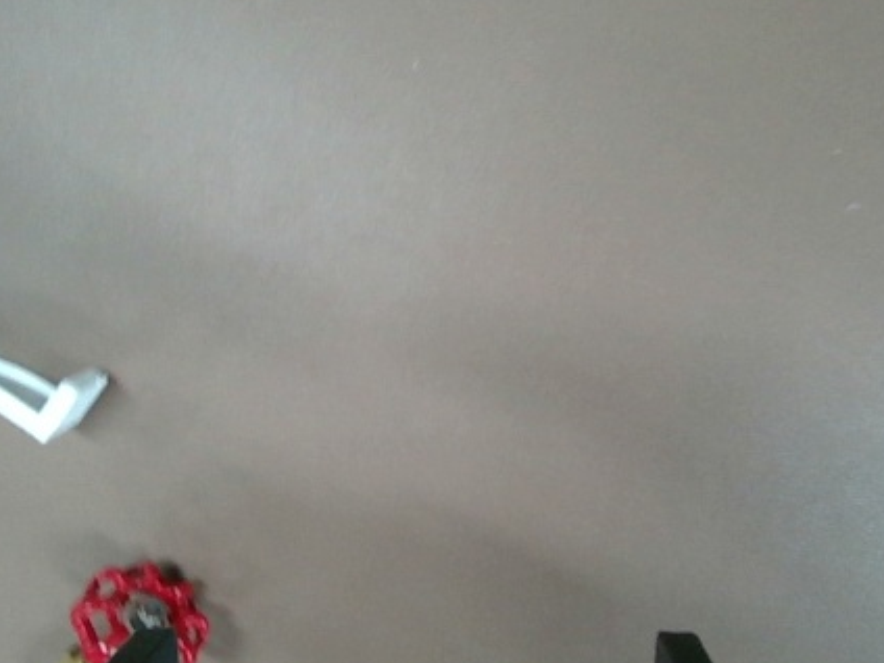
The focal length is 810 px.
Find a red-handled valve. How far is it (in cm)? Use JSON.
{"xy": [134, 599], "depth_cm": 30.6}
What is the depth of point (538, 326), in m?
0.320
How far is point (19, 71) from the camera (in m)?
0.314
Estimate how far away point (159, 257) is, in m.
0.320
